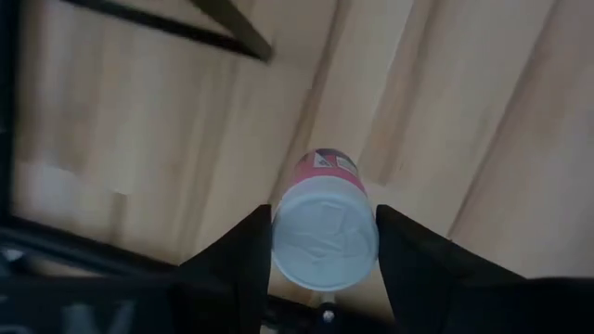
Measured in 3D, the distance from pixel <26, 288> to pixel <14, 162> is 0.330 m.
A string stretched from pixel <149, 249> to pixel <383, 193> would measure 0.220 m.
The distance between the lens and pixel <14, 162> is 0.272 m.
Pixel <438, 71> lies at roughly 0.228 m from the camera.
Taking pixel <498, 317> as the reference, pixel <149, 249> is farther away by 0.232 m.
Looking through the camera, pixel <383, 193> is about 0.253 m away.
